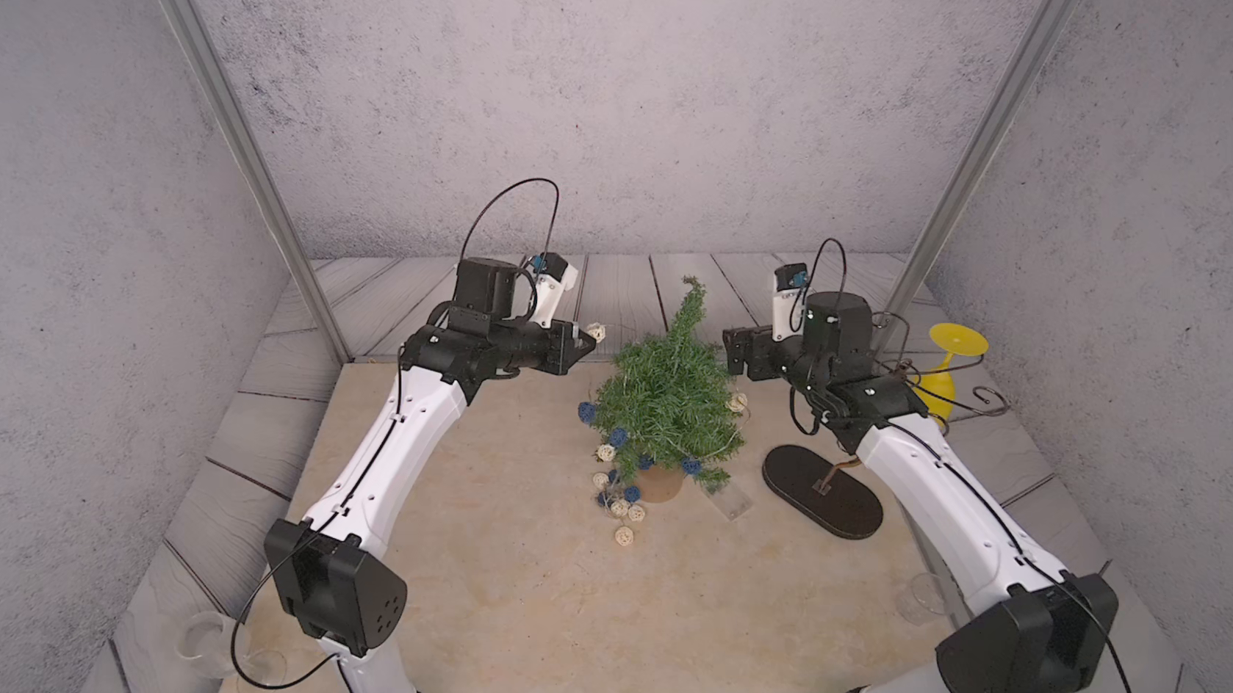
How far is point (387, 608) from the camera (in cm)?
50.1
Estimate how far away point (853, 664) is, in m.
0.823
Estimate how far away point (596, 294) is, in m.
1.151
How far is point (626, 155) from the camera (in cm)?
93.7
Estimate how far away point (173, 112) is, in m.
0.762
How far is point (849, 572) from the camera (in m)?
0.920
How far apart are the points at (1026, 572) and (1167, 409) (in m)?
0.409
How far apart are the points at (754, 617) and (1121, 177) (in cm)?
75.9
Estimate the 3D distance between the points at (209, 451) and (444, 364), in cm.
49.6
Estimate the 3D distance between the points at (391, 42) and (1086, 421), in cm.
110.2
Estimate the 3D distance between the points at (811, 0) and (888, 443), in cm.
64.7
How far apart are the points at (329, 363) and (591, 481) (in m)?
0.651
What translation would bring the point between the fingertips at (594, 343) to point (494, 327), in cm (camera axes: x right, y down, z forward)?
-12.1, -0.6, -12.3
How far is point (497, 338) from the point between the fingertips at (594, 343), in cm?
17.5
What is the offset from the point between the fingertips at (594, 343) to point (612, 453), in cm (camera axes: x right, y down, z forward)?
3.2, 16.5, 12.3
